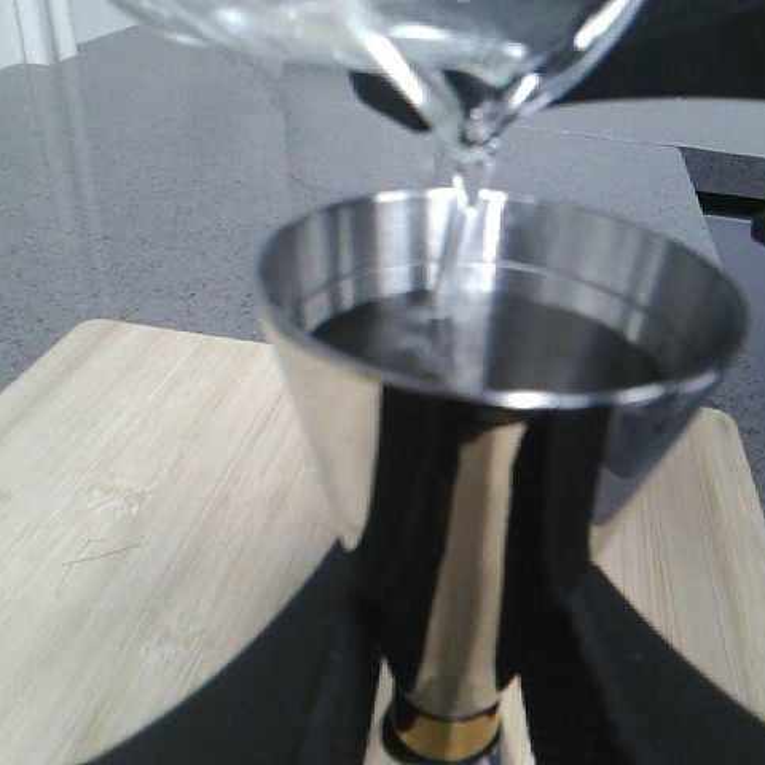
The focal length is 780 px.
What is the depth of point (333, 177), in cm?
57.6
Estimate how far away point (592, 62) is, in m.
0.089
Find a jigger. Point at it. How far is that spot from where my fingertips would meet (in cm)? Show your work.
Where the fingertips would meet: pixel (455, 573), depth: about 11.6 cm
Jigger: pixel (469, 482), depth: about 6.6 cm
Forward = object depth - fingertip depth = 6.6 - 11.6 = -5.0 cm
Right of the fingertips: about 0.1 cm
Down from the fingertips: about -2.2 cm
Distance = sqrt(forward^2 + right^2 + down^2) = sqrt((-5.0)^2 + 0.1^2 + (-2.2)^2) = 5.5 cm
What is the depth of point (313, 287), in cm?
9.0
